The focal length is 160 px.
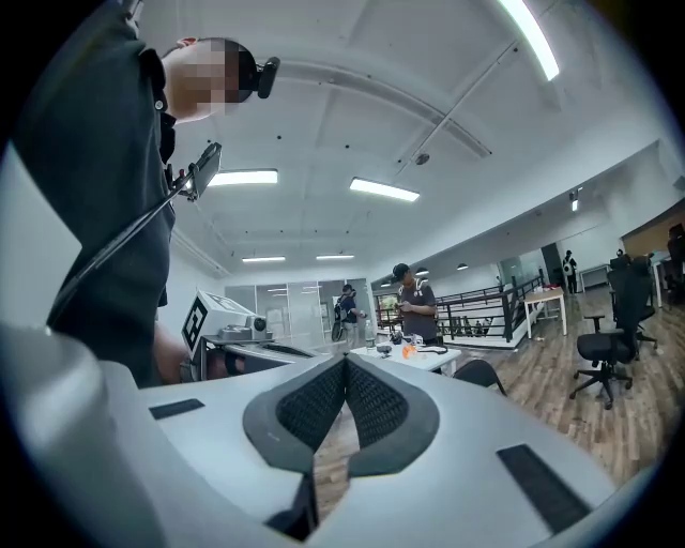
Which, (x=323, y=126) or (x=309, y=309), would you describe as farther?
(x=309, y=309)

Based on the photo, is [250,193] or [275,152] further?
[250,193]

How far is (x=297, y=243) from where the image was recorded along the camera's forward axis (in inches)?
214.01

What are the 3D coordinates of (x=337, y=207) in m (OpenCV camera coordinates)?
(-0.229, -1.647, 3.866)

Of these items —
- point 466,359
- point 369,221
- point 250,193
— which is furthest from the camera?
point 369,221

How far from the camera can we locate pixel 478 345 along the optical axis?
2.494m

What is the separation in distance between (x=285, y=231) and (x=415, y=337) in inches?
176.87

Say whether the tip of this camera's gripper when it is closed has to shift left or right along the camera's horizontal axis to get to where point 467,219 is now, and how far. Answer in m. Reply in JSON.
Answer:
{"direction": "right", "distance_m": 2.419}

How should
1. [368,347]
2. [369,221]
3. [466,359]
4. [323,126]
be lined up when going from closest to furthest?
1. [368,347]
2. [323,126]
3. [466,359]
4. [369,221]

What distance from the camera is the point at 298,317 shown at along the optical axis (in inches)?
209.29

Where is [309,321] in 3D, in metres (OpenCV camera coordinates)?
(-1.279, 1.674, 5.408)

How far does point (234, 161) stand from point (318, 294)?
4573mm

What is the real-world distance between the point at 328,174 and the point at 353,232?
2604 millimetres

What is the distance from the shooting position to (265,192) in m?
2.974

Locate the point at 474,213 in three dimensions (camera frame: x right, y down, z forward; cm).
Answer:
(247.2, -115.8, 256.3)

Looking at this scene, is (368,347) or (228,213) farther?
(228,213)

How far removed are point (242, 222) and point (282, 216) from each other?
1.105 meters

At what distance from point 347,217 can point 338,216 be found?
0.257 m

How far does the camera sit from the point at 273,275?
5.348 metres

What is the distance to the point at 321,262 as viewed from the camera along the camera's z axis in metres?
5.949

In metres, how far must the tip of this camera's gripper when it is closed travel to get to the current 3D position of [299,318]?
5.654

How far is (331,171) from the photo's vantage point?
2.763 meters

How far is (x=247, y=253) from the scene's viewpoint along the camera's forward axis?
17.044 feet

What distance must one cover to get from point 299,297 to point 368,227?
3305mm

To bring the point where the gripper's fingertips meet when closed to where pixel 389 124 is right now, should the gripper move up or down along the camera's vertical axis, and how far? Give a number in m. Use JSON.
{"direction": "up", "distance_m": 2.282}

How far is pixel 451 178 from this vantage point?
2.891 metres

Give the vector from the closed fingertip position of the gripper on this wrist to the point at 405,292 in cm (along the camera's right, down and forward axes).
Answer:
(68.5, 17.4, 171.9)
